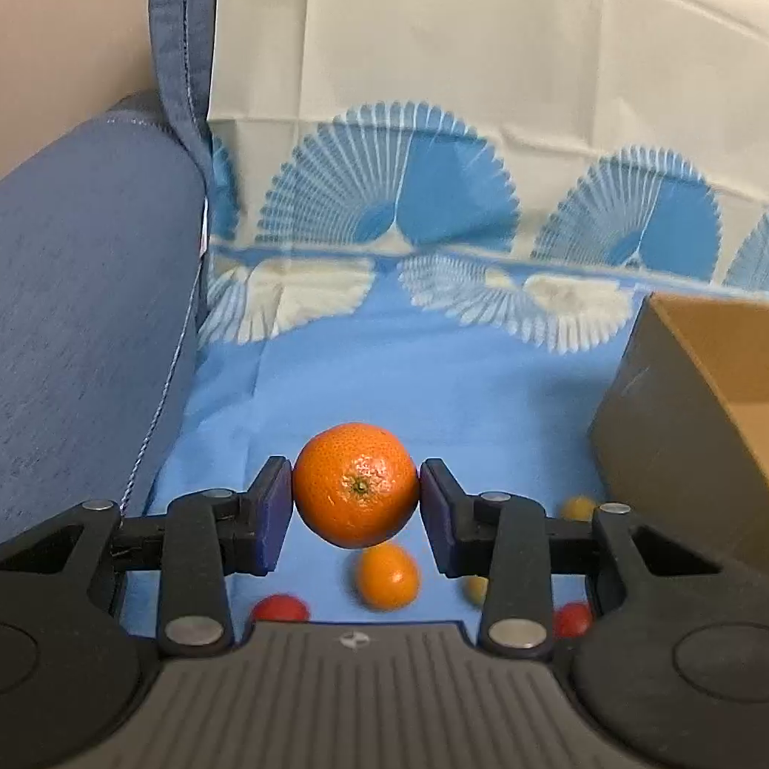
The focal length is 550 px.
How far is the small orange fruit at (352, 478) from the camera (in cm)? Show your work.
Physical span ≈ 3.5 cm
Edges: (330, 428), (380, 541)
Span in the image = √((380 − 330)² + (541 − 428)²) = 124 px
Depth = focal length × physical span ÷ span in the image = 550 × 3.5 ÷ 124 = 15.5 cm
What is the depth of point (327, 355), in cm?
47.0
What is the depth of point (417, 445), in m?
0.405
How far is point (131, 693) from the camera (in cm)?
4.7
